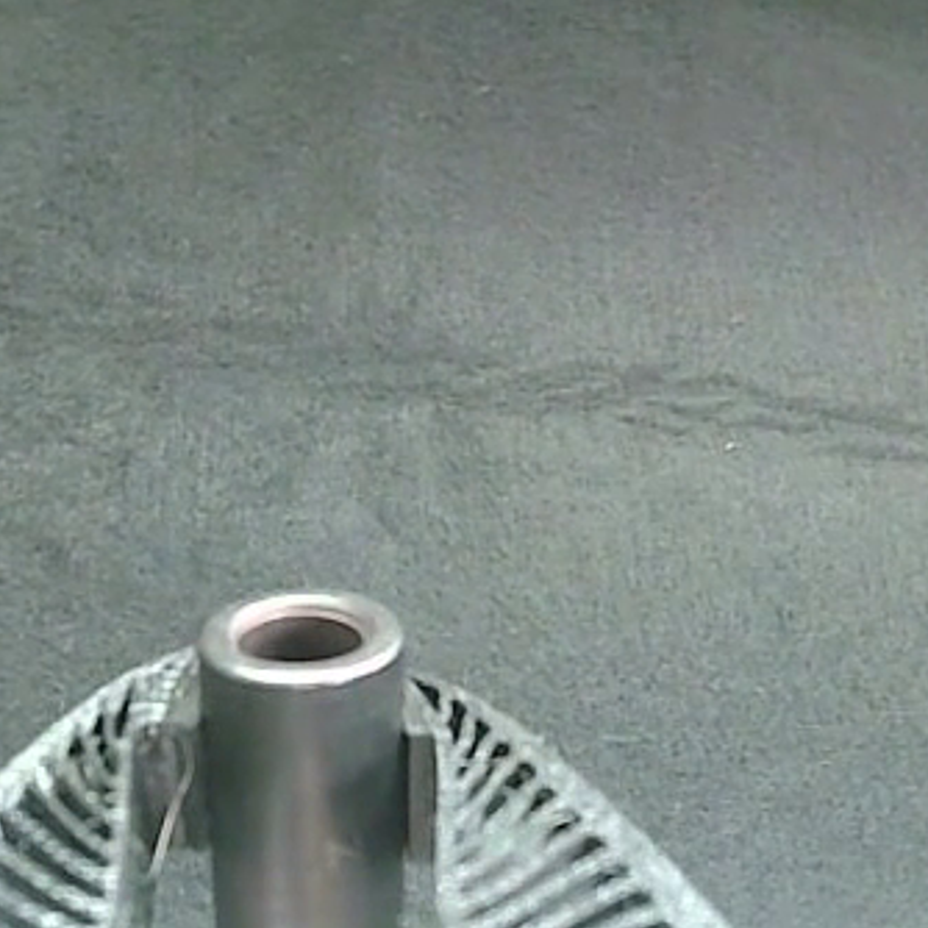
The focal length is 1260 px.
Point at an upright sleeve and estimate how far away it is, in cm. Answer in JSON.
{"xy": [295, 807], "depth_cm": 11.6}
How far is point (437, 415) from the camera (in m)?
0.28
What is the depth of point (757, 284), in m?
0.33
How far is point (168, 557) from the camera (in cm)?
23.9
